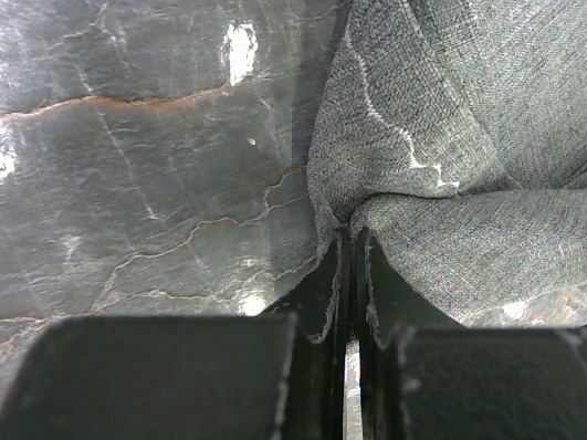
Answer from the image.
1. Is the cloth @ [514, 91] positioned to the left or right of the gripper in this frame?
right
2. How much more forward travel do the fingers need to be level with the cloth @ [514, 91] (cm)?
about 6.2 cm
